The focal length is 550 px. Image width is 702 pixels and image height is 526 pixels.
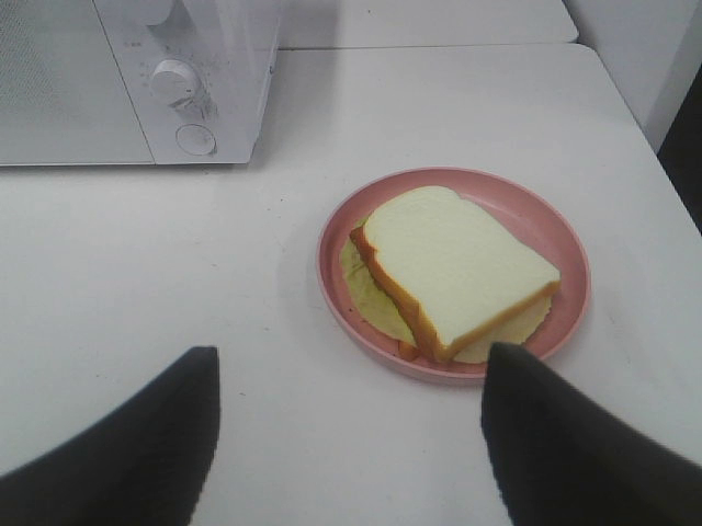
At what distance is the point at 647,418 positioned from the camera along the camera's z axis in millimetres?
370

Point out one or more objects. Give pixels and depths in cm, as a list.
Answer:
- plate (555, 236): 45.0 cm

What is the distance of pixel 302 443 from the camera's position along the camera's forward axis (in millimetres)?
364

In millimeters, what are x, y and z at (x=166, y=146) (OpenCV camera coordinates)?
(-174, -90, 518)

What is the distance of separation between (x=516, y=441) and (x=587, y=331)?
1.142 ft

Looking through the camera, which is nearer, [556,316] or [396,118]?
[556,316]

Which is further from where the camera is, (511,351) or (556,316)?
(556,316)

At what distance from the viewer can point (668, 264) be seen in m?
0.458

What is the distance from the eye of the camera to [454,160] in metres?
0.554

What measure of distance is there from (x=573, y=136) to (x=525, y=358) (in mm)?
526

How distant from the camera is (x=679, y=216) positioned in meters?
0.497

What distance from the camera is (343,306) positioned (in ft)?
1.379

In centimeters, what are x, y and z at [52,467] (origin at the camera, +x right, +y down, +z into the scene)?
(-3.9, 2.9, 7.2)

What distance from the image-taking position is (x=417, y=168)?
49.4 cm

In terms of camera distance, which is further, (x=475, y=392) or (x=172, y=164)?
(x=172, y=164)

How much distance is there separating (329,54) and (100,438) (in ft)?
2.219

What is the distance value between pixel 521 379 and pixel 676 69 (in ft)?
1.780

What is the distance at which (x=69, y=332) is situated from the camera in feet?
1.406
